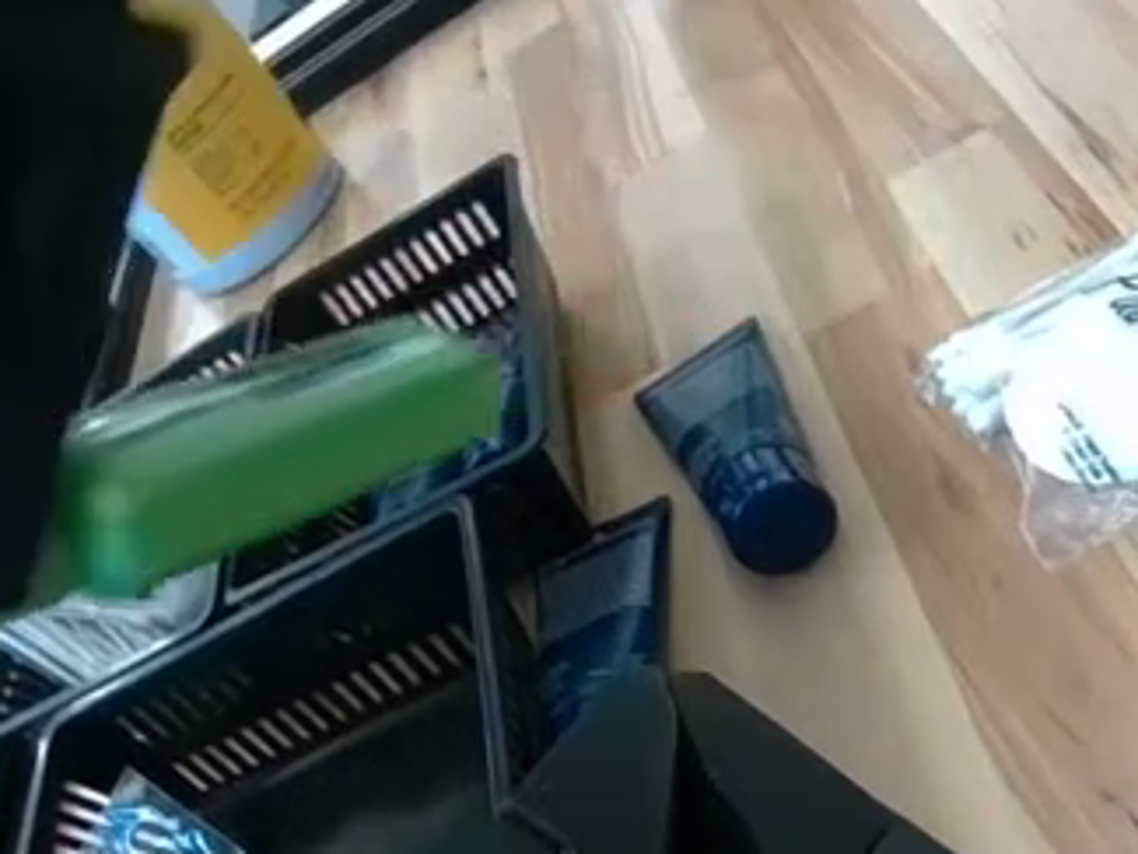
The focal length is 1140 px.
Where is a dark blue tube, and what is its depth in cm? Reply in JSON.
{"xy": [716, 407], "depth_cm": 32.2}
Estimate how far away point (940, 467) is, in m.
0.294
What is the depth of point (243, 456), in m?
0.169
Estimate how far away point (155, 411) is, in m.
0.174
